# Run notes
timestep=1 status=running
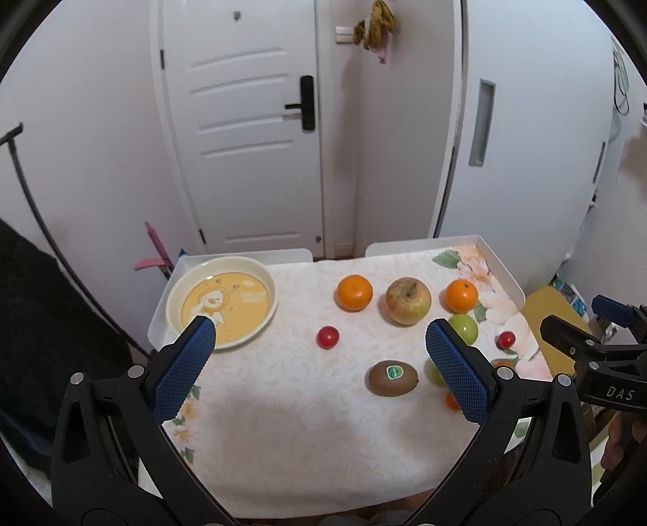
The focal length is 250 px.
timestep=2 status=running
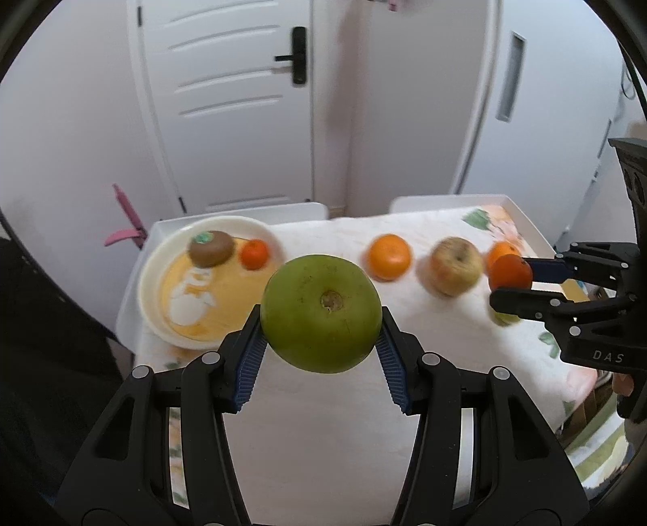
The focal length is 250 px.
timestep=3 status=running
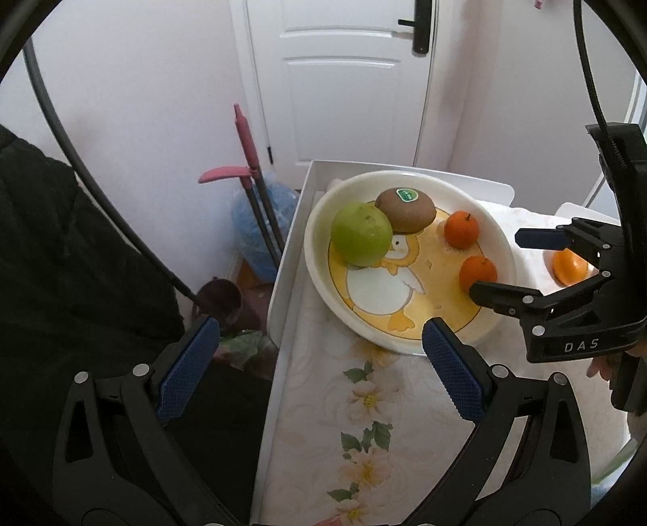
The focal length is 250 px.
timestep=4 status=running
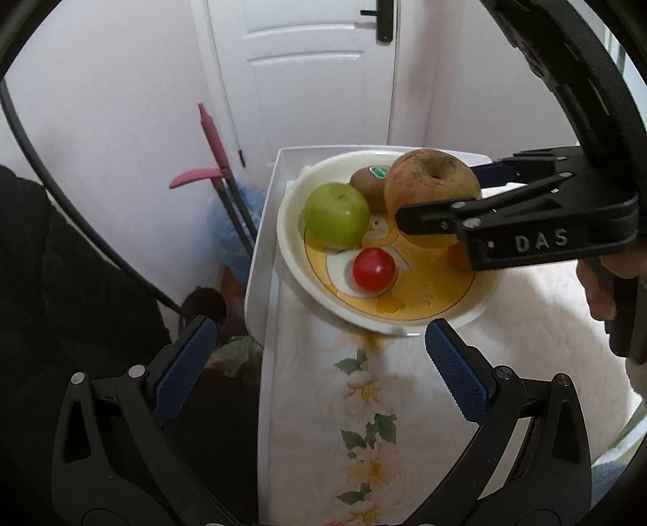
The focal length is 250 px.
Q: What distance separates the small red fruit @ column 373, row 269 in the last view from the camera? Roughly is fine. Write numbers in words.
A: One hundred seventy-one millimetres
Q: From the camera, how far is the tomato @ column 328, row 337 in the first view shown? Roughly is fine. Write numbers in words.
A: Three hundred thirty-two millimetres
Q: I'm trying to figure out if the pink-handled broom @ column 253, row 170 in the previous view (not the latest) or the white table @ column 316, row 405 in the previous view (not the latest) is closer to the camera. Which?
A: The white table
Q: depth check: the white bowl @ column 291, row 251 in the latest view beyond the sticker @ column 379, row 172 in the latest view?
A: No
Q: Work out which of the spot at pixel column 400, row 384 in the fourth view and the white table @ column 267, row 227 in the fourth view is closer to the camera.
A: The spot at pixel column 400, row 384 in the fourth view
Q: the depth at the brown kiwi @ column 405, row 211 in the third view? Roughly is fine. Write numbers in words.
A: Two hundred eighteen millimetres
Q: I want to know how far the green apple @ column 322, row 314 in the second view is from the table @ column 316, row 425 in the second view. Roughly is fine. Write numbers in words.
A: One hundred seventy-four millimetres
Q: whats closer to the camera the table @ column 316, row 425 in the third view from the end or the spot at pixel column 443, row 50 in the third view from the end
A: The table @ column 316, row 425 in the third view from the end
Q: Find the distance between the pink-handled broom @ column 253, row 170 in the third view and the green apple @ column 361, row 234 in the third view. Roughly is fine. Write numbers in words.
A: Two hundred ninety-one millimetres
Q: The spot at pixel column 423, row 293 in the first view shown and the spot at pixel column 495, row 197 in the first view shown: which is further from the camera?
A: The spot at pixel column 495, row 197 in the first view shown
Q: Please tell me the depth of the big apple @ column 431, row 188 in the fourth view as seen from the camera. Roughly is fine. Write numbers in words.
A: One hundred thirty-six millimetres
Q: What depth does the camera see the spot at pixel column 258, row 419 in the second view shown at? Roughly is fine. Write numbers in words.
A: One hundred eighty-eight millimetres
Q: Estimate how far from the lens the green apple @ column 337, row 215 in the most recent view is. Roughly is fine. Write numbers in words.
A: One hundred seventy-seven millimetres
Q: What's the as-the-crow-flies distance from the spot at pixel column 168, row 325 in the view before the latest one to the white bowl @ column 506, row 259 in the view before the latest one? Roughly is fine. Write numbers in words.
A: Five hundred ten millimetres
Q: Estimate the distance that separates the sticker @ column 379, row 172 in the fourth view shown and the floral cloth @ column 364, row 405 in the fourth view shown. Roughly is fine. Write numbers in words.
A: One hundred eighty-eight millimetres
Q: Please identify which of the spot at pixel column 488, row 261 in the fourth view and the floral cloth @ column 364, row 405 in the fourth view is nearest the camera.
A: The spot at pixel column 488, row 261 in the fourth view
